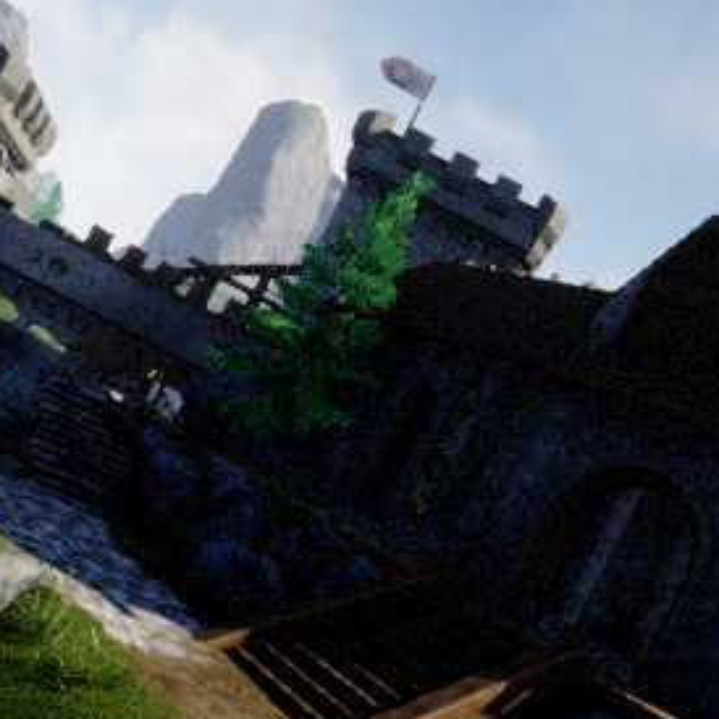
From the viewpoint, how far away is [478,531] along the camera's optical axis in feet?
56.6

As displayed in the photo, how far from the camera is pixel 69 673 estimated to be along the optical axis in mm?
8971

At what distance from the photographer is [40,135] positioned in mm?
52516

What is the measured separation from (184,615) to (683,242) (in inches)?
479

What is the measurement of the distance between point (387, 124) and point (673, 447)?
33.2m

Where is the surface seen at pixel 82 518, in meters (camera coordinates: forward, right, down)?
(16.04, -5.27, 3.13)

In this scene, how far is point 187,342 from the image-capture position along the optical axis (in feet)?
151

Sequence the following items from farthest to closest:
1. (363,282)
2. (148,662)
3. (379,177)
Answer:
(379,177) → (363,282) → (148,662)

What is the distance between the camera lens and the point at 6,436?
19.3 m

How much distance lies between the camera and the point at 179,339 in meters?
46.0

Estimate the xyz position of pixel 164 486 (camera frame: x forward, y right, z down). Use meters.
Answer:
(18.19, -4.20, 2.86)

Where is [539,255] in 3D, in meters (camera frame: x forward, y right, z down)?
(44.39, 9.39, -5.01)

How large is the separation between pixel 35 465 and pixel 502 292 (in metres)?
14.3

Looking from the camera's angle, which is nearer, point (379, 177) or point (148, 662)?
point (148, 662)

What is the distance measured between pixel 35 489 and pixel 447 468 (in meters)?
10.5

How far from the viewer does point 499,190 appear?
44170mm

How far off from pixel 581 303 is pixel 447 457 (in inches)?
230

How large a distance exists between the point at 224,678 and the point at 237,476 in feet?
21.8

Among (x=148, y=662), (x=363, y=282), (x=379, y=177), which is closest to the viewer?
(x=148, y=662)

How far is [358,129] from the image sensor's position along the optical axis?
45469 millimetres

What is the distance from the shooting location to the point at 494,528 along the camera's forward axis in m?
17.0

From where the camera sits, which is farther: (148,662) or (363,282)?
(363,282)
